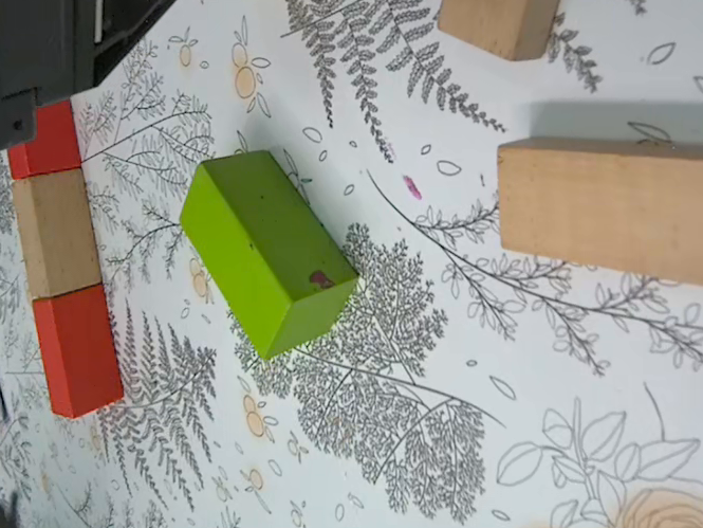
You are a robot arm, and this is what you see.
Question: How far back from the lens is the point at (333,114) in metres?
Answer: about 0.236 meters

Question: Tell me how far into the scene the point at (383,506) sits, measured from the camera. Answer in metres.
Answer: about 0.263 meters

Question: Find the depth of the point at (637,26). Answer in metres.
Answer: about 0.155 meters

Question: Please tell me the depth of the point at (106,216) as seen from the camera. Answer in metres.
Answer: about 0.381 meters

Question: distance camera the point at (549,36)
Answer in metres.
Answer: about 0.172 meters

